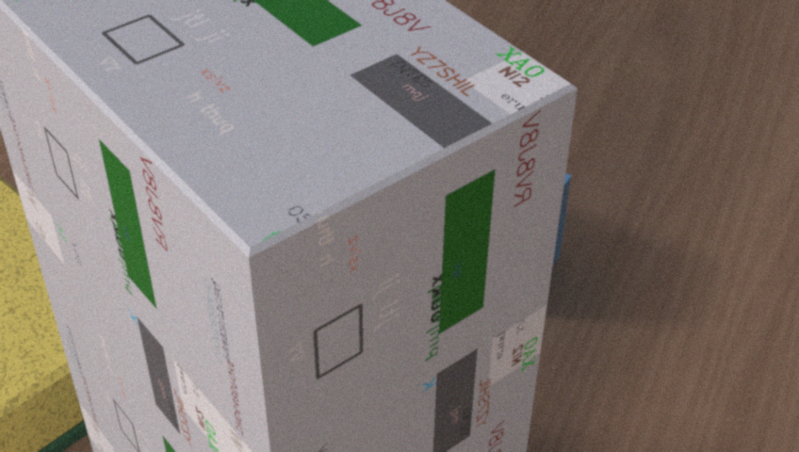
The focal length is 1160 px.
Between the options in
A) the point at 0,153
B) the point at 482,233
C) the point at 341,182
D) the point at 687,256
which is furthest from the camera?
the point at 0,153

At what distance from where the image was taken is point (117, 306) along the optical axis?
0.710ft

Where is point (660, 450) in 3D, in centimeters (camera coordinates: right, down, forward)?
(7.7, 6.6, 34.0)

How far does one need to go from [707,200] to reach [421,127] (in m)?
0.28

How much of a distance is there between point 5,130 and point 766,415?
0.24 metres

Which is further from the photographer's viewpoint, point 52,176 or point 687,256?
point 687,256

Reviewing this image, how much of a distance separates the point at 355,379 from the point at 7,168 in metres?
0.29

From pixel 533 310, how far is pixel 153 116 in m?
0.08

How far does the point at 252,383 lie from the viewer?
6.75 inches

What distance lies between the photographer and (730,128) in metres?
0.45

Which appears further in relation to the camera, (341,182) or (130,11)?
(130,11)

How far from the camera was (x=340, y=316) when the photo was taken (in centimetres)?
17.1

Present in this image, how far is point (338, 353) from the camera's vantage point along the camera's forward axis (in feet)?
0.58

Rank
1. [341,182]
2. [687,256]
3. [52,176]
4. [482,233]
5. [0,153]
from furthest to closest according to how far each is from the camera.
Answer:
[0,153], [687,256], [52,176], [482,233], [341,182]

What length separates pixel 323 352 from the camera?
0.569ft

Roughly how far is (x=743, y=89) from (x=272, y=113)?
34.1cm

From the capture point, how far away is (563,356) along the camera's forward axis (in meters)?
0.37

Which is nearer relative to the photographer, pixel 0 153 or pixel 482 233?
pixel 482 233

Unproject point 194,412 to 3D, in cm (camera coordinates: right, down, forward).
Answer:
(-3.6, 3.3, 20.5)

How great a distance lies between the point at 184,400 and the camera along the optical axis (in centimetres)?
20.7

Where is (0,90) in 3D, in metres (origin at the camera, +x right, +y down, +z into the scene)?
(-0.075, -0.025, 0.217)

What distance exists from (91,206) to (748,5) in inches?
15.40

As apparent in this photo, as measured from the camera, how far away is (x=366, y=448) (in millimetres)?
198
